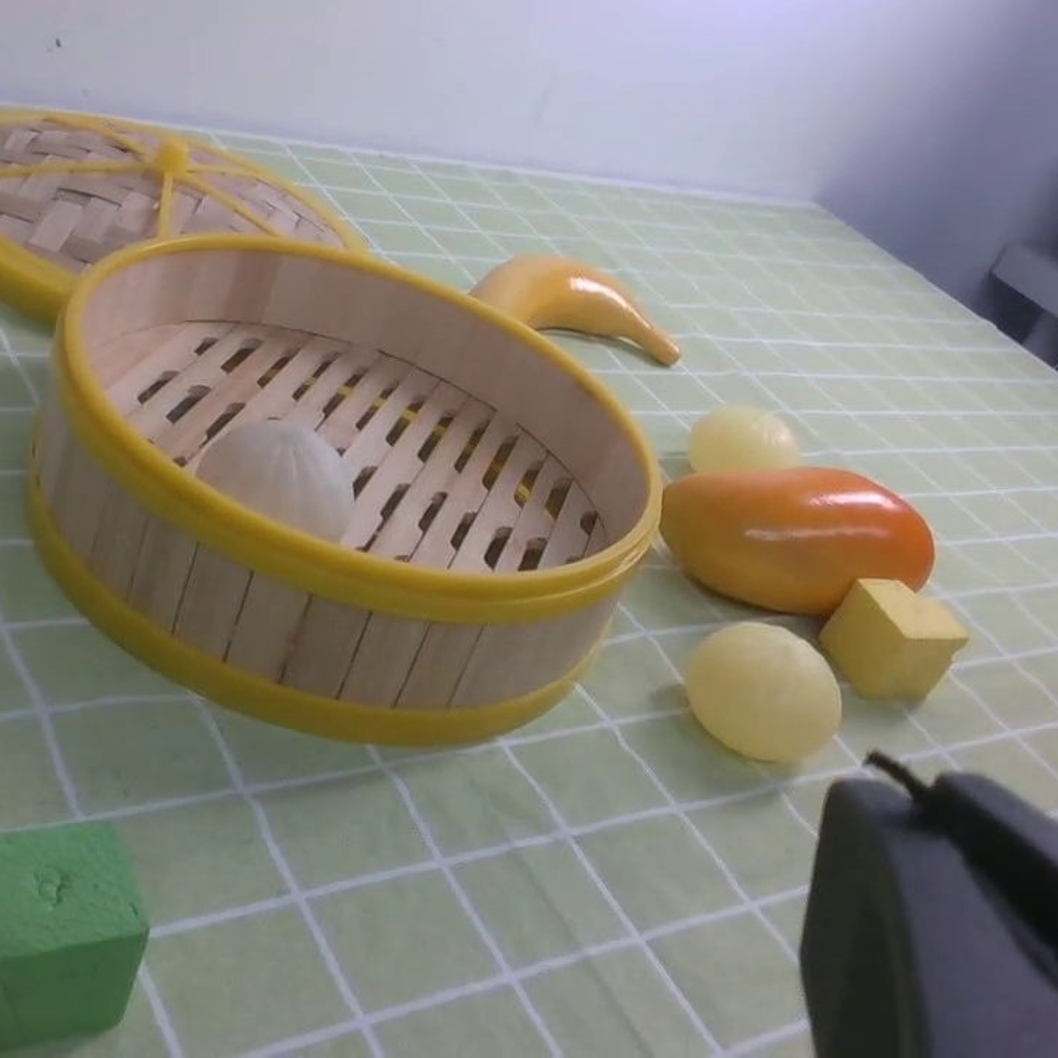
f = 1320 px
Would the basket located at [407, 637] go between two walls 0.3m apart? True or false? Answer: True
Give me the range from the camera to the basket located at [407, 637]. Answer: Approximately 384mm.
